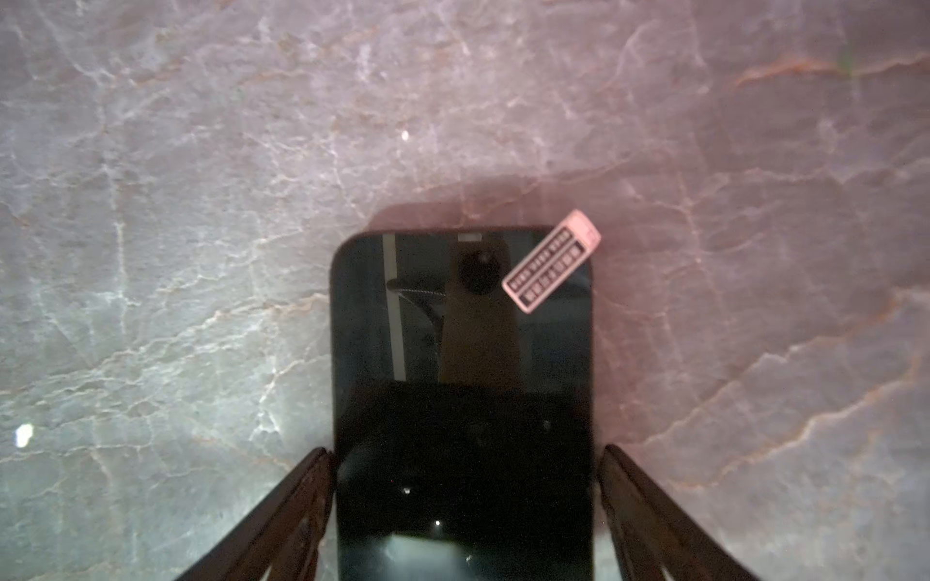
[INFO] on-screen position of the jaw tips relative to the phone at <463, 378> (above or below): below
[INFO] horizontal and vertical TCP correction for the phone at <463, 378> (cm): right by 0, up by 3
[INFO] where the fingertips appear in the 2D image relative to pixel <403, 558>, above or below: above
